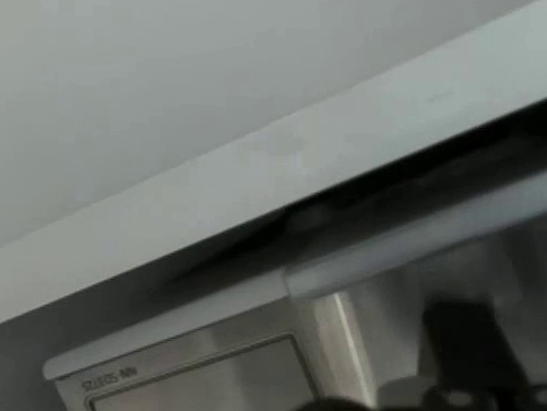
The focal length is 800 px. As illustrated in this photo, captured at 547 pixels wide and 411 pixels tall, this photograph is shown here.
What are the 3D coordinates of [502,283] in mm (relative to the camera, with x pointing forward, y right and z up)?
(174, 51, -17)

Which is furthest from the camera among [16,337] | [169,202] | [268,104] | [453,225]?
[268,104]

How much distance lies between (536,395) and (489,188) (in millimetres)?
59

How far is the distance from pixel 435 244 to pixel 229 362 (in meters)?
0.066

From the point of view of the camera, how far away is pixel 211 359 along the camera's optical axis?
0.209 meters

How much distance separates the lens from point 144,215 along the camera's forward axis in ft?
0.646

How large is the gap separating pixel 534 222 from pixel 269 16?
1.383ft

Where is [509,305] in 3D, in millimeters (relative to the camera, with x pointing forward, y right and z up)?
(174, 52, -22)

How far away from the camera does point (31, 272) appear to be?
8.31 inches

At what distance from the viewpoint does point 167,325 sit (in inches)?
8.31

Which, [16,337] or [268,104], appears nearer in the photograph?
[16,337]

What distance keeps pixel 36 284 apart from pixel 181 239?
0.045m

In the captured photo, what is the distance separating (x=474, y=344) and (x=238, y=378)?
3.12 inches

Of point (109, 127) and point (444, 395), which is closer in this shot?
point (444, 395)

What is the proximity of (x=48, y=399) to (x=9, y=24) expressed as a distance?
0.441 m

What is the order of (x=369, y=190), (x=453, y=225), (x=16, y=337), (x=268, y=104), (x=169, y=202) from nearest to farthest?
(x=453, y=225), (x=169, y=202), (x=369, y=190), (x=16, y=337), (x=268, y=104)

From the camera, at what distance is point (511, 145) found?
19.7 centimetres

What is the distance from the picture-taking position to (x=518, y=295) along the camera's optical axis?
6.83 inches

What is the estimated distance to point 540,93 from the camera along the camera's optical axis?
162mm

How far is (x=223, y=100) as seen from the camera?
0.585 m

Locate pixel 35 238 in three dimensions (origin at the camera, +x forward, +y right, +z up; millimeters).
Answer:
(209, -61, -9)

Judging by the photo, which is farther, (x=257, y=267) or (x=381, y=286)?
(x=257, y=267)

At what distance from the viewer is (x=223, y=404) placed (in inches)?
8.27
